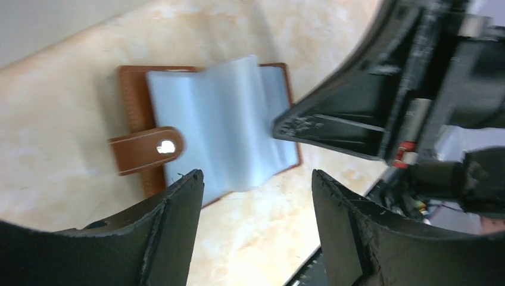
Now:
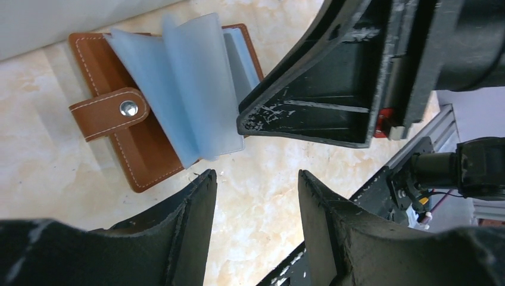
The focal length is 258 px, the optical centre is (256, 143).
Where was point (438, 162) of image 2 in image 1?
[439, 173]
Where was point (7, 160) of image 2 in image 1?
out of view
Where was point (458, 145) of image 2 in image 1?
[466, 154]
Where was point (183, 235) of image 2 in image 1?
on the gripper
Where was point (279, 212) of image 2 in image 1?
[247, 267]
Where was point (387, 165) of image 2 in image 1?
[383, 179]
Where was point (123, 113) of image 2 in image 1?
moved
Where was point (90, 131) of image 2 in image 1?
moved
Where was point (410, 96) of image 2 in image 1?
moved
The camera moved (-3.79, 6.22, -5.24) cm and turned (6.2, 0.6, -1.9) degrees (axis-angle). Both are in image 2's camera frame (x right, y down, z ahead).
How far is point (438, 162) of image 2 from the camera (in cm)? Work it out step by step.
In image 1: (439, 173)
Lens distortion: small
Without the rotation = (439, 173) rotated by (-6.2, -0.6, 1.9) degrees = (437, 208)
Shift in y = 208 − 162 = 46 px
Pixels from centre = 208 − 143 = 65 px
Depth = (focal length × move down − pixels from centre × move ahead) / shift = (258 × 6.22 − 65 × (-5.24)) / 46 = (1604.76 − (-340.6)) / 46 = 1945.36 / 46 = 42.3 cm
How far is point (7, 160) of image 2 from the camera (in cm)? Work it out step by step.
In image 1: out of view, so can't triangulate
Estimated depth ≈ 14.4 cm
